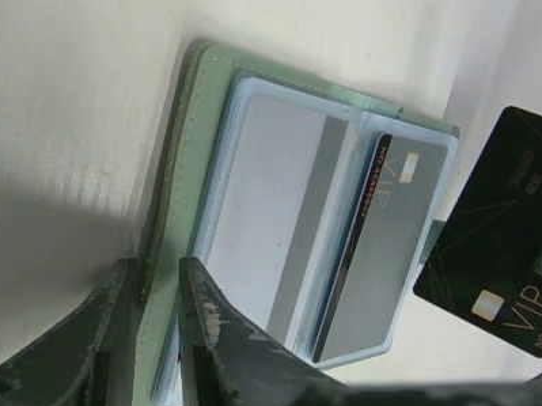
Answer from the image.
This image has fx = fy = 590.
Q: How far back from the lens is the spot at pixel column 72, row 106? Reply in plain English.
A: From the lens, the spot at pixel column 72, row 106 is about 12.0cm away.
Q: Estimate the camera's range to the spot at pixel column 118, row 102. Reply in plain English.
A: The range from the camera to the spot at pixel column 118, row 102 is 12.9cm.
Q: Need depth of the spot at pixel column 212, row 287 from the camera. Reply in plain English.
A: The distance between the lens and the spot at pixel column 212, row 287 is 11.9cm.
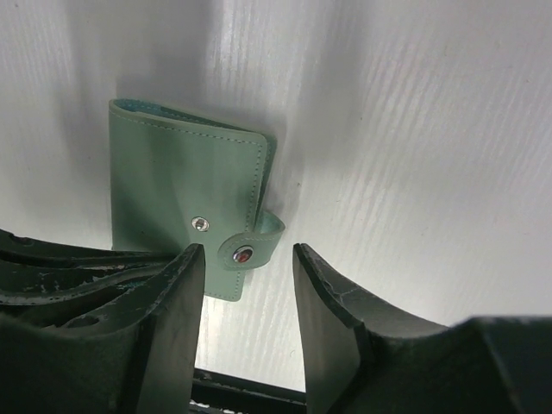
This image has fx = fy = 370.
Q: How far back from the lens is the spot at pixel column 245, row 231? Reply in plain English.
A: From the lens, the spot at pixel column 245, row 231 is about 18.3cm away.
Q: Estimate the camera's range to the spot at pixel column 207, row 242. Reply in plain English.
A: The range from the camera to the spot at pixel column 207, row 242 is 18.9cm.
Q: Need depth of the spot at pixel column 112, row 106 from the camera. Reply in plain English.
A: The distance between the lens and the spot at pixel column 112, row 106 is 16.2cm.
